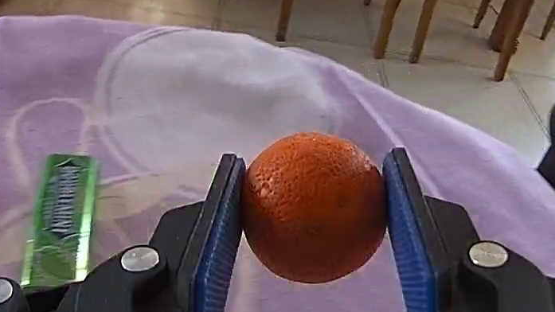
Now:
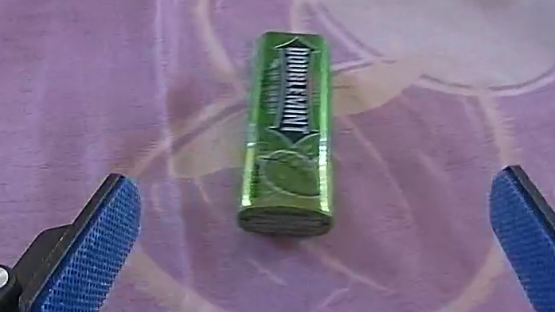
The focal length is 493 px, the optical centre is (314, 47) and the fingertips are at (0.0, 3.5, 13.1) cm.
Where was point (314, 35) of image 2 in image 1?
[86, 156]
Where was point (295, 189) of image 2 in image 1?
[58, 275]
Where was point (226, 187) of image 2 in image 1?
[19, 272]
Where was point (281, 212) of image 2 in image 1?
[47, 291]
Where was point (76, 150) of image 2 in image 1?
out of view
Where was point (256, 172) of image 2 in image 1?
[33, 262]
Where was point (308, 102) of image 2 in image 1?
[74, 210]
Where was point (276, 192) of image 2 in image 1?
[44, 276]
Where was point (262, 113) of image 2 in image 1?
[40, 218]
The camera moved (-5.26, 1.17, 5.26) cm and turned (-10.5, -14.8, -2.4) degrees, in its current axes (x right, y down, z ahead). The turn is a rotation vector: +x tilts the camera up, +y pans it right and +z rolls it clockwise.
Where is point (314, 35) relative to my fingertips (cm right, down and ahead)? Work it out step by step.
Match in image 1: (86, 156)
Lens distortion: too large to triangulate
Depth by eye ≈ 20.1 cm
Right of the camera = (x - centre x) × depth / focal length = (314 - 314) × 20.1 / 493 = 0.0 cm
Down from the camera = (y - centre y) × depth / focal length = (35 - 47) × 20.1 / 493 = -0.5 cm
From the fingertips = (right, down, depth) - fingertips = (0.0, -0.5, 20.1) - (0.0, 3.5, 13.1) = (0.0, -4.0, 7.0) cm
Would closing now pinch that exact spot? no
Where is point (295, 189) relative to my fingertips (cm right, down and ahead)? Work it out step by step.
Match in image 1: (58, 275)
Lens distortion: too large to triangulate
Depth by eye ≈ 14.8 cm
Right of the camera = (x - centre x) × depth / focal length = (295 - 314) × 14.8 / 493 = -0.6 cm
Down from the camera = (y - centre y) × depth / focal length = (189 - 47) × 14.8 / 493 = 4.3 cm
From the fingertips = (right, down, depth) - fingertips = (-0.6, 4.3, 14.8) - (0.0, 3.5, 13.1) = (-0.6, 0.8, 1.7) cm
Would closing now pinch that exact spot? maybe
